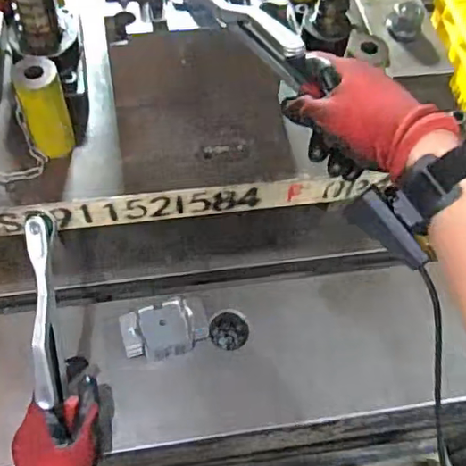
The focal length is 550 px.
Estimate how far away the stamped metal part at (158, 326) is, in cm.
60.0
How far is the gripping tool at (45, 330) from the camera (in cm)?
49.2
